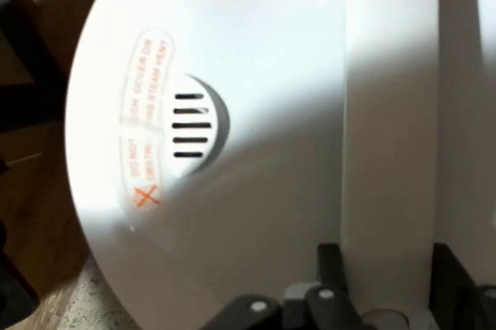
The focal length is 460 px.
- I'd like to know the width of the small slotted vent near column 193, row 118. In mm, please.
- 19 mm
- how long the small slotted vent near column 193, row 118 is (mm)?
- 37 mm
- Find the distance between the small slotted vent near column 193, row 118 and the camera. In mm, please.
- 184 mm
